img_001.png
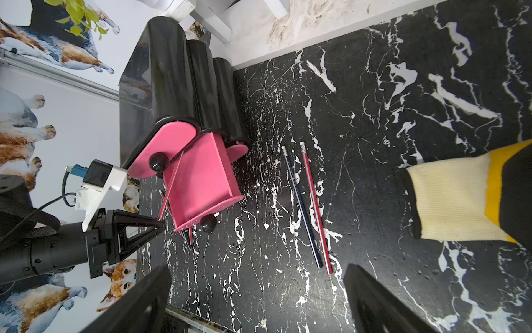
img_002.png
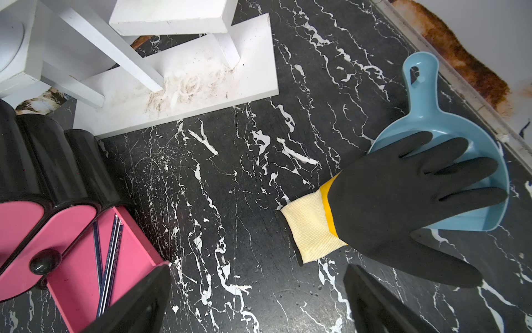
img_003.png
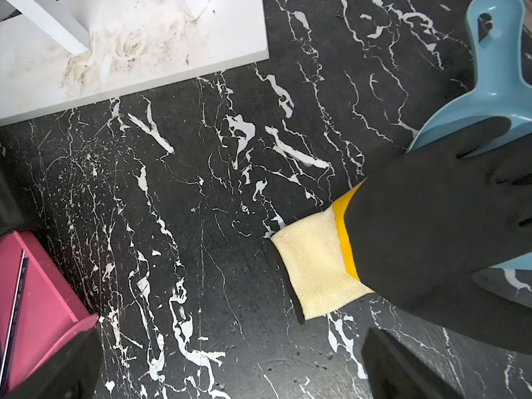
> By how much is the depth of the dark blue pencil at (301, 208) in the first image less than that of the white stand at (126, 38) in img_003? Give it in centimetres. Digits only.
5
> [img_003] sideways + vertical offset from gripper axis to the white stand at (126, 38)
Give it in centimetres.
14 left; 8 up
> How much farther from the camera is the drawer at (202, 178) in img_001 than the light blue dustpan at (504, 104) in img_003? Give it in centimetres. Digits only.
13
